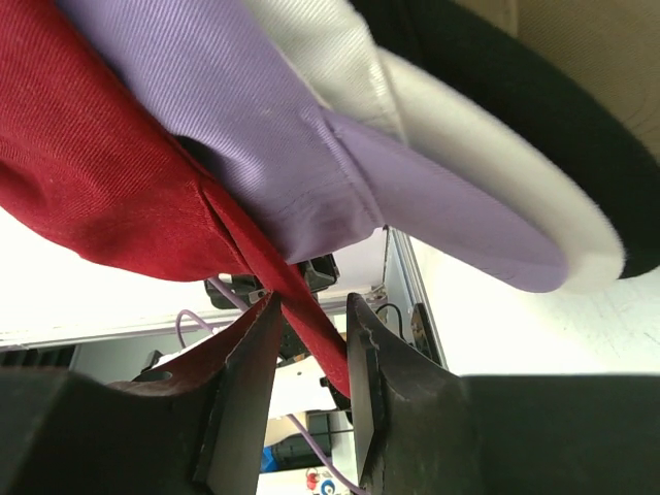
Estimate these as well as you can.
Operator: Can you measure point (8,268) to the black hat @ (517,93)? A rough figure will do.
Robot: Around 37 inches.
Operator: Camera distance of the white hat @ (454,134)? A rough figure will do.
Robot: 4 inches.
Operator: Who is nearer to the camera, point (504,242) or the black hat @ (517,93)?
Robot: Looks like the black hat @ (517,93).
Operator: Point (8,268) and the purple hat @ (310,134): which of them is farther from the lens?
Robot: The more distant is point (8,268).
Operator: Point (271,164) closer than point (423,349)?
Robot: Yes.
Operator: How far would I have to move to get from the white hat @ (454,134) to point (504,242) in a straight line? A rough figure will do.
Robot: Estimated: 2 inches.
